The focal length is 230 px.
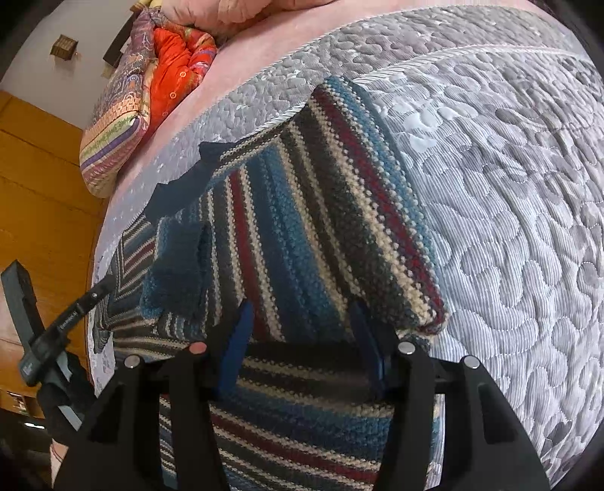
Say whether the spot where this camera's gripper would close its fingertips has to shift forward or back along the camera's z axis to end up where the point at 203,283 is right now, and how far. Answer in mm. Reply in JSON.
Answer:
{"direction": "forward", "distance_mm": 56}

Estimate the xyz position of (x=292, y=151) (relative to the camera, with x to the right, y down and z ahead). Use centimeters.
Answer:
(-0.7, -7.1, 15.8)

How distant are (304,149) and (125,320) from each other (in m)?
0.384

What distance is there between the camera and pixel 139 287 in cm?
28.1

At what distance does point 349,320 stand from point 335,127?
0.111 m

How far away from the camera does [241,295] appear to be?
0.521ft

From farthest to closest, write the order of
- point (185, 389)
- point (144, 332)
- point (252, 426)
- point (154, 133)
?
point (154, 133) > point (144, 332) > point (252, 426) > point (185, 389)

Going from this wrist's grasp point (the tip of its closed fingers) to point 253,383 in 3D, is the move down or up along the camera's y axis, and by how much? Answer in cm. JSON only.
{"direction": "down", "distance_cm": 6.1}

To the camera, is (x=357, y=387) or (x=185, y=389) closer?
(x=185, y=389)

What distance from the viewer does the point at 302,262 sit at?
0.137 metres

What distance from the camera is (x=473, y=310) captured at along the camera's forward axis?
0.097 m

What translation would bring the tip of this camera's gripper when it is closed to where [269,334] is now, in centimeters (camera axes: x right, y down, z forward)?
(-2.2, 1.8, 1.1)

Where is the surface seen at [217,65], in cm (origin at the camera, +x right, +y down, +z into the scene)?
(-22.3, -48.2, 43.7)

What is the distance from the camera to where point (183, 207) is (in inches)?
9.81

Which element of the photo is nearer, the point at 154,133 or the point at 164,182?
the point at 164,182

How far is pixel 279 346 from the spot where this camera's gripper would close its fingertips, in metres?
0.035

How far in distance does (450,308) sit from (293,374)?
0.337ft

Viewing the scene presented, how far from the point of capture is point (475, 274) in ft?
0.326

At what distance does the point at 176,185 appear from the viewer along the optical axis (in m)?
0.282

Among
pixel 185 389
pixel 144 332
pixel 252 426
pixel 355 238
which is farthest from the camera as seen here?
pixel 144 332

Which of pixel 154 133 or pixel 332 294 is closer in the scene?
pixel 332 294

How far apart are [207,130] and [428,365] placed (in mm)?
378

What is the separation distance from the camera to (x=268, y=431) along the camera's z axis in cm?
12.9

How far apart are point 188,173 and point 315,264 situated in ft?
0.785

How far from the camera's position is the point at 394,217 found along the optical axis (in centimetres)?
10.0

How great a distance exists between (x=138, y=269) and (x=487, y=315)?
41.1 centimetres

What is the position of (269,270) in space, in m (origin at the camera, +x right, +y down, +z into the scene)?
(-0.021, 0.014, 0.150)
